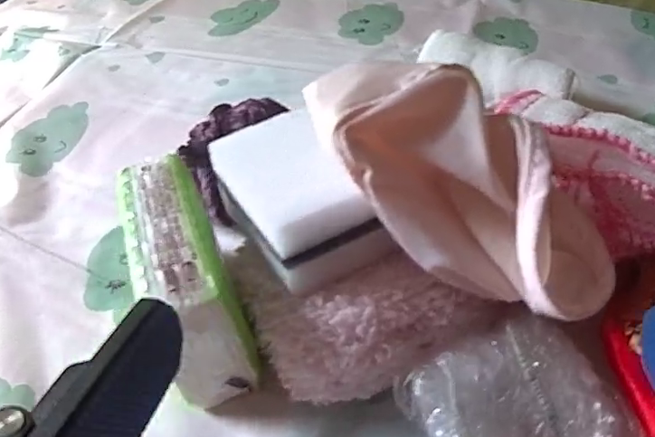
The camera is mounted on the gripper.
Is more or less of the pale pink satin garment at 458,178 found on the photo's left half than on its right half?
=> less
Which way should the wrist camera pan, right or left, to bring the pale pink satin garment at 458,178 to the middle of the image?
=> right
